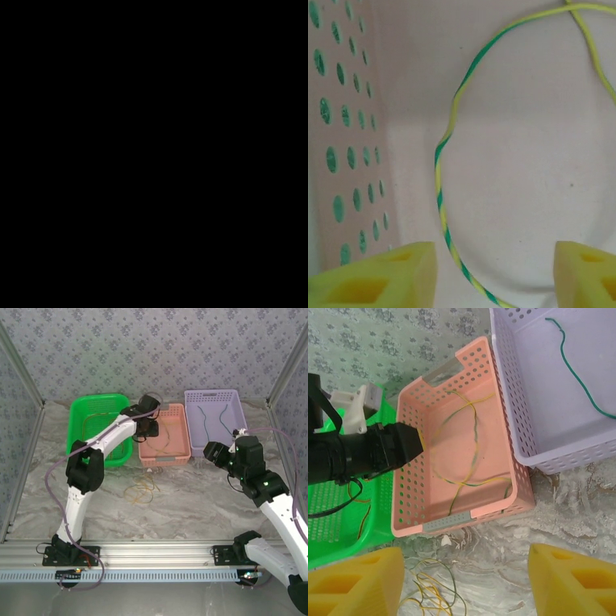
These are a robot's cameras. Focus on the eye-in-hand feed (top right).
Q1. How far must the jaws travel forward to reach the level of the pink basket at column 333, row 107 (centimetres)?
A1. 2.3 centimetres ahead.

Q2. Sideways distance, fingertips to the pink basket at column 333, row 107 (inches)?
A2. That's 2.0 inches left.

